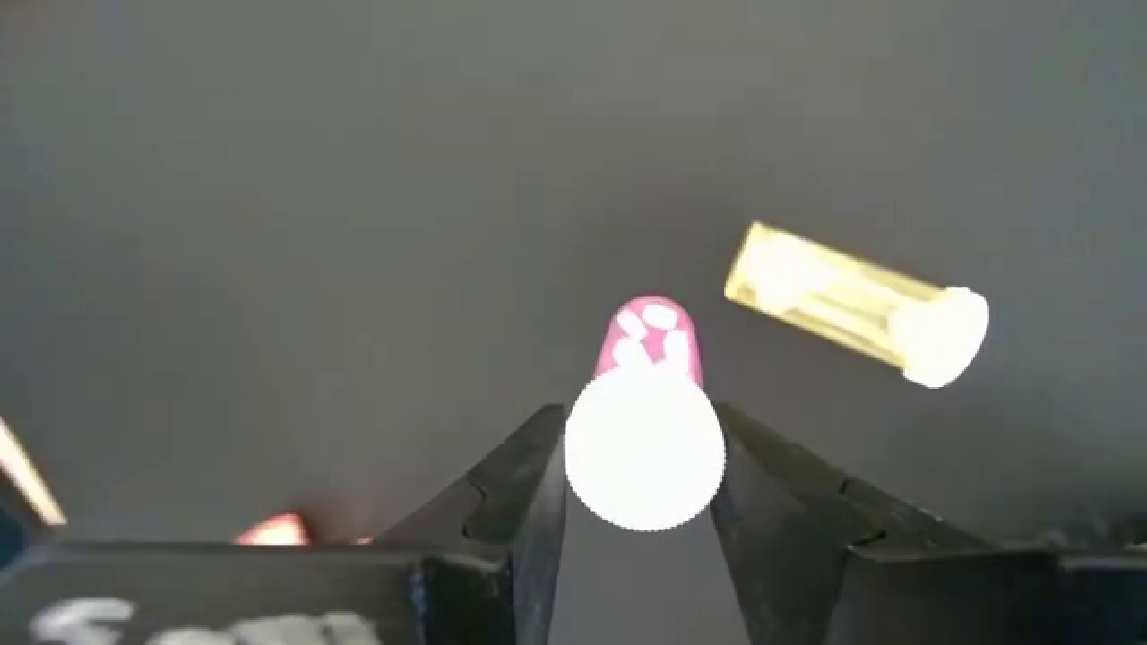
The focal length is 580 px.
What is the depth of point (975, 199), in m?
0.164
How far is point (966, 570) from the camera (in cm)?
4.2
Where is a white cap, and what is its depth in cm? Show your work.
Pixel: (642, 427)
Endpoints: (645, 366), (645, 531)
Span in the image = 531 − 366 = 165 px
Real span ≈ 2.8 cm
Depth = focal length × real span / span in the image = 580 × 2.8 / 165 = 9.8 cm
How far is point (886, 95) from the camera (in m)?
0.163
